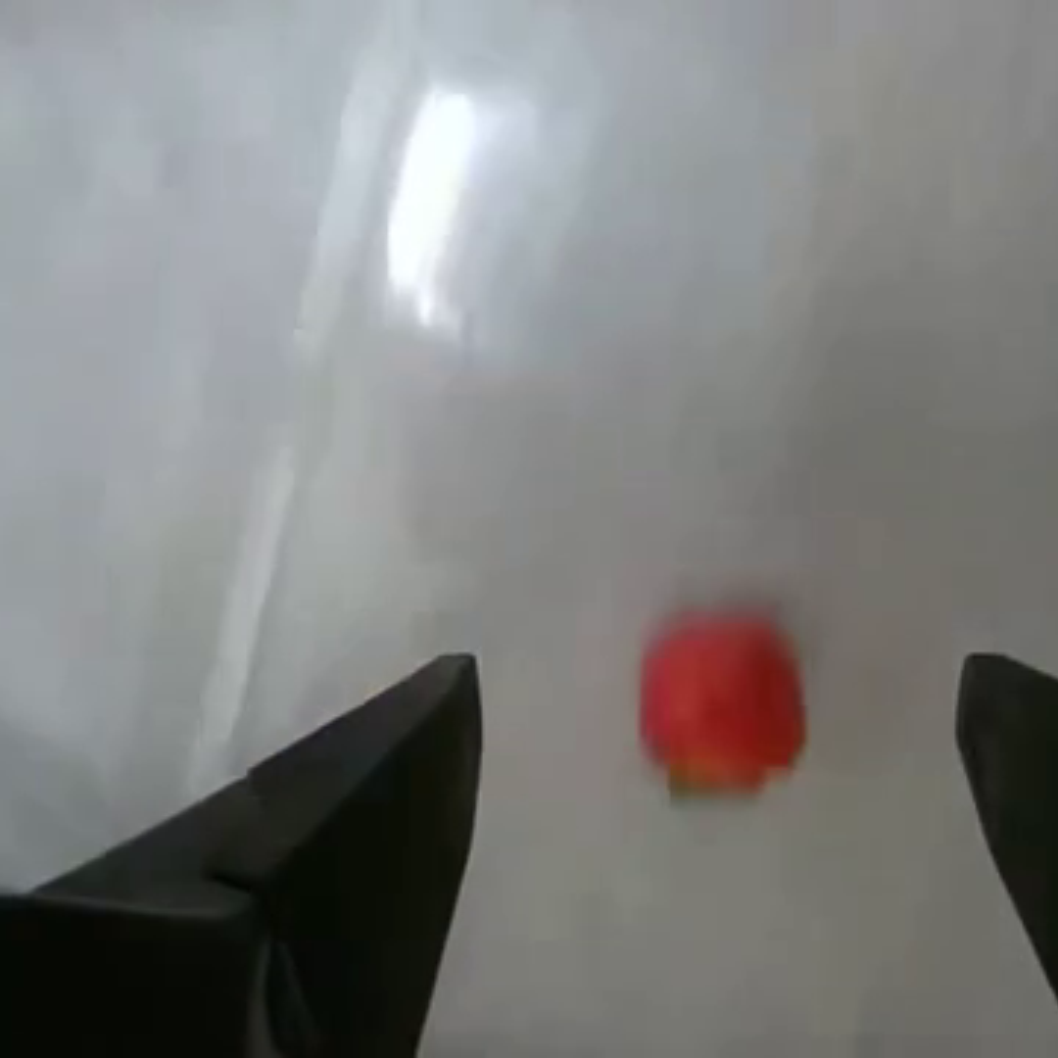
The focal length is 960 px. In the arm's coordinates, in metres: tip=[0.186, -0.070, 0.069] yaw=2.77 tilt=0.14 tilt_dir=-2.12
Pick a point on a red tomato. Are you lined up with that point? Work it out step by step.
Red tomato: at (718, 700)
Spot straight below the gripper: (673, 540)
Gap right in the picture ≈ 0.008 m
Gap up in the picture ≈ -0.028 m
Picture right, in the arm's axes = (cos(yaw), sin(yaw)) = (cos(2.77), sin(2.77)) = (-0.932, 0.363)
Picture up, in the arm's axes = (-sin(yaw), cos(yaw)) = (-0.363, -0.932)
Move = gap right × picture right + gap up × picture up = 0.008 × (-0.932, 0.363) + (-0.028) × (-0.363, -0.932) = (0.003, 0.029) m
New position = tip + move = (0.186, -0.070) + (0.003, 0.029) = (0.189, -0.041) m
Distance to move = √(0.003² + 0.029²) = 0.029 m
Lined up (within 0.02 m)? 0.029 ≥ 0.02, so no
